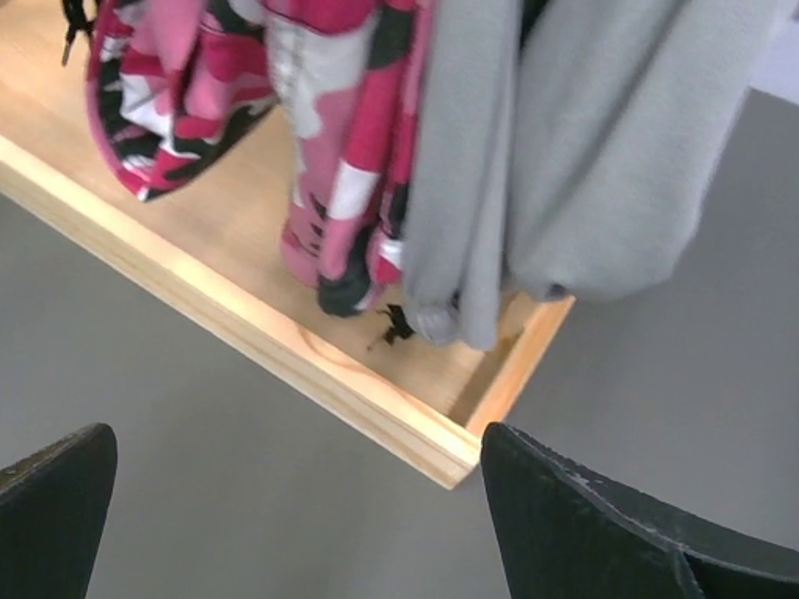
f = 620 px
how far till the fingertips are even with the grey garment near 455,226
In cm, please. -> 9.1 centimetres more.
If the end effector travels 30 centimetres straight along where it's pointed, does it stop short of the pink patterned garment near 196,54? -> Nope
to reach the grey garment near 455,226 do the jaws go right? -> Yep
